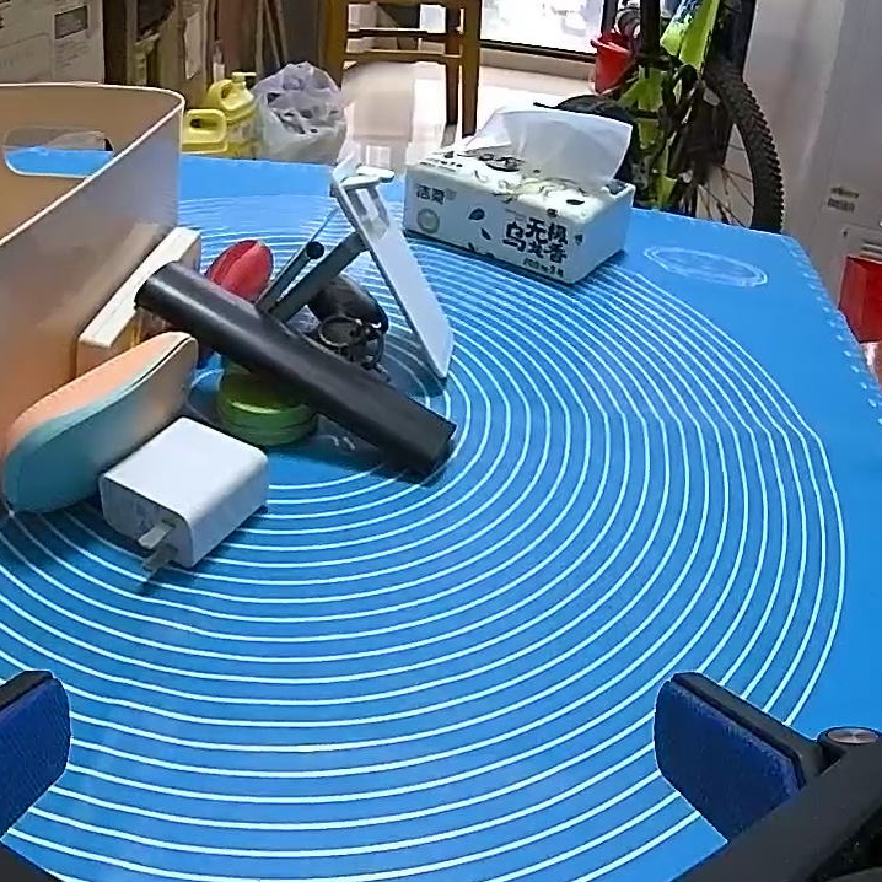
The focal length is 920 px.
Compared with panning left, does panning the camera right carry less or more chance of the white wall charger blocking the middle of the view?
=> Less
Suppose the white wall charger gets nudged to the left in the picture; would it end up more centred?
=> No
